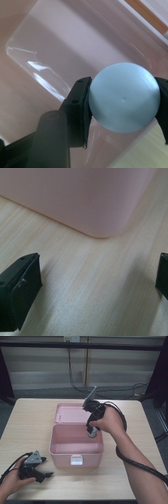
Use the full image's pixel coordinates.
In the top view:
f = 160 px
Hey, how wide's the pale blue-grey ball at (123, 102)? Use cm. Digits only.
3.9
